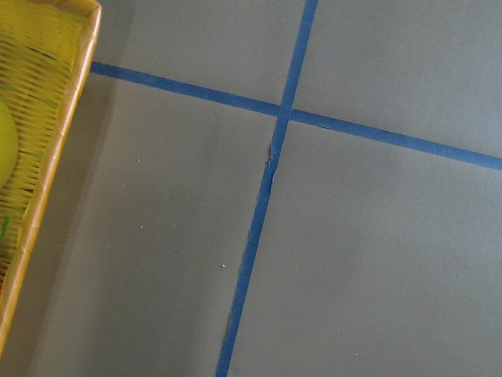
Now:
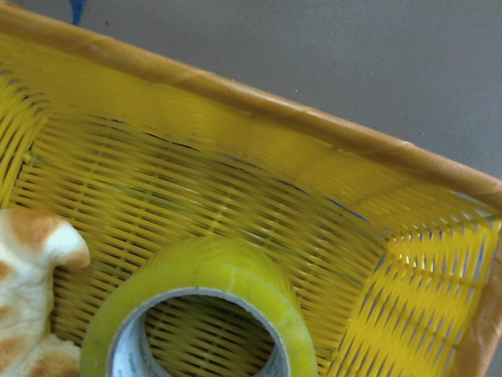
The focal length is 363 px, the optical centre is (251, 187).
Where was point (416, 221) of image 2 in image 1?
[67, 45]
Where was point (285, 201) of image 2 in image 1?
[3, 53]
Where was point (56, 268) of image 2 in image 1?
out of view
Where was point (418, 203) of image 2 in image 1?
[52, 27]
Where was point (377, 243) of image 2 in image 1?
[66, 76]
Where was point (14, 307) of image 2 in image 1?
out of view
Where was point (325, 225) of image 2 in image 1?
[30, 66]
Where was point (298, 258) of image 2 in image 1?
[14, 91]
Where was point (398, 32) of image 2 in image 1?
out of view
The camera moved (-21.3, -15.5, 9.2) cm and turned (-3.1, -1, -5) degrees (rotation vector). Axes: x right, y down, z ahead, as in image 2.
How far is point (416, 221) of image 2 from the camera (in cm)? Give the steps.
Same point in image 1: (67, 45)
Lens distortion: small
Corrected for the turn = (67, 45) rotated by (3.1, 1, 5) degrees = (85, 8)
Disparity in x = 85 - 416 = -331 px
Pixels from centre = 85 - 251 = -166 px
Depth = (focal length · move right - pixels from centre · move ahead) / disparity = (363 · (-21.3) - (-166) · 9.2) / (-331) = (-7731.9 - (-1527.2)) / (-331) = -6204.7 / (-331) = 18.7 cm
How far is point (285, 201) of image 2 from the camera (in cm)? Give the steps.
Same point in image 1: (3, 53)
Lens distortion: small
Corrected for the turn = (3, 53) rotated by (3.1, 1, 5) degrees = (20, 11)
Disparity in x = 20 - 285 = -265 px
Pixels from centre = 20 - 251 = -231 px
Depth = (focal length · move right - pixels from centre · move ahead) / disparity = (363 · (-21.3) - (-231) · 9.2) / (-265) = (-7731.9 - (-2125.2)) / (-265) = -5606.7 / (-265) = 21.2 cm
